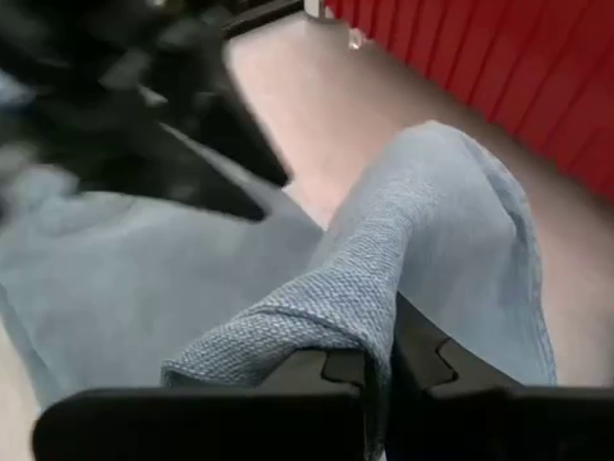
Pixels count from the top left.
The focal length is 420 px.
- deeper of the light blue garment @ (354, 305) and the point at (416, 24): The point at (416, 24)
- camera range to the point at (216, 228): 15 inches
- lens-to-point at (576, 328) distance: 13 inches
- the point at (5, 238) camera distance: 14 inches
- lens-to-point at (528, 74) distance: 15 inches
- the point at (610, 129) camera range: 14 inches
- the point at (67, 204) distance from lens: 15 inches
- spatial distance the light blue garment @ (354, 305) to the point at (416, 24): 19 inches
